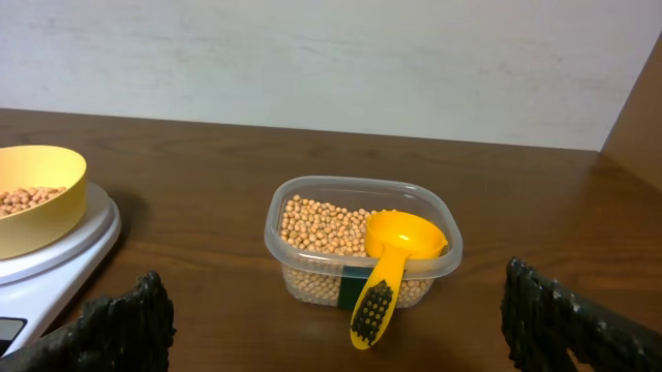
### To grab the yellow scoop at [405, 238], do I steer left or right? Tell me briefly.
I'm going with right.

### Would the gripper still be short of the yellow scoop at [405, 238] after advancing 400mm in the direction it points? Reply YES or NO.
NO

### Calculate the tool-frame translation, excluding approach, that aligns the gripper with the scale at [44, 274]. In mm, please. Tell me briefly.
You'd move 229mm left and 106mm down.

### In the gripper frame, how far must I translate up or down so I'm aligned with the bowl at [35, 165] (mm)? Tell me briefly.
Move 43mm down.

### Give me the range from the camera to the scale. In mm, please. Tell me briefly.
I'd estimate 268mm.

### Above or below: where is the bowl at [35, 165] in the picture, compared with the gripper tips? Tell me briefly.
The bowl at [35, 165] appears above the gripper tips in the picture.

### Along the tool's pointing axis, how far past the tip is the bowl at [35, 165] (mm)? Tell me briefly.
About 218mm along the axis.

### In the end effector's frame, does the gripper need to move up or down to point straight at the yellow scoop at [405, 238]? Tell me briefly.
It's down.

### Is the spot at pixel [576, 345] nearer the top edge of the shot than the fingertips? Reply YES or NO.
NO.

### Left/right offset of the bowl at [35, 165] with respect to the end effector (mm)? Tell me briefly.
276mm left to line up with the bowl at [35, 165].

